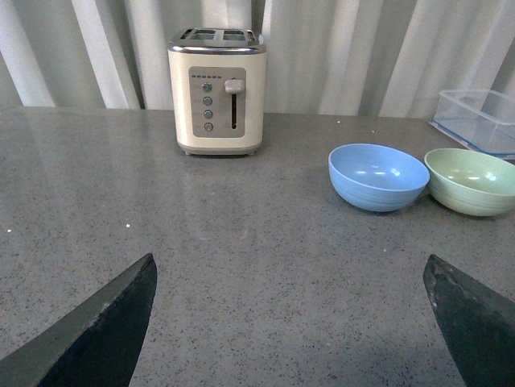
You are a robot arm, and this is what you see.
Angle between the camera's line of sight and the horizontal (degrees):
32 degrees
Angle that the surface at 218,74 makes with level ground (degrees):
89 degrees
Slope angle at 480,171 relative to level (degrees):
56 degrees
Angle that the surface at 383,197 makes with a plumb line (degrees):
13 degrees
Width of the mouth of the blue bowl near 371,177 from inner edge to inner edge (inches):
5 in
